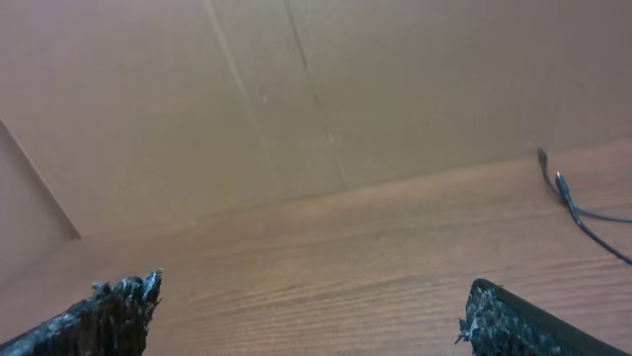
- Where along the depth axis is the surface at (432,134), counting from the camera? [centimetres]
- 56.6 centimetres
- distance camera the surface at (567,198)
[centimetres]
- 40.1 centimetres
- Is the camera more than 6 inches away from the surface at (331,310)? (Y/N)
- Y
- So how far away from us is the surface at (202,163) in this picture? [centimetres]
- 71.5 centimetres
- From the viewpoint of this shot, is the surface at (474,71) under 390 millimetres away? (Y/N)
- N
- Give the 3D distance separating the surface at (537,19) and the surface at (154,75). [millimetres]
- 673 millimetres
